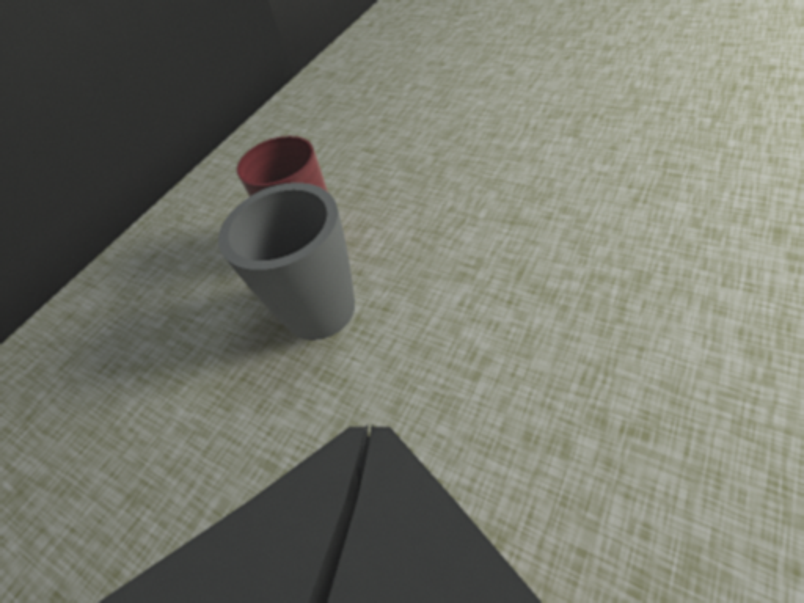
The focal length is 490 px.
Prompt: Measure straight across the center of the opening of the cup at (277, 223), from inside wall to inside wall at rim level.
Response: 4.4 centimeters

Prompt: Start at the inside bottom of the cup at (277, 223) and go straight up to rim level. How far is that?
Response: 5.7 centimeters

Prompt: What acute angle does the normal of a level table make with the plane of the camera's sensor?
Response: 51°

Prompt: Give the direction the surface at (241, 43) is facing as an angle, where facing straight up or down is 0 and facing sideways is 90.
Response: 90°

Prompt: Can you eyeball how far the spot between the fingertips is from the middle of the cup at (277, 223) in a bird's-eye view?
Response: 12.1 centimeters

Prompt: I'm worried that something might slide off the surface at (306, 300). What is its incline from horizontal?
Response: 83°

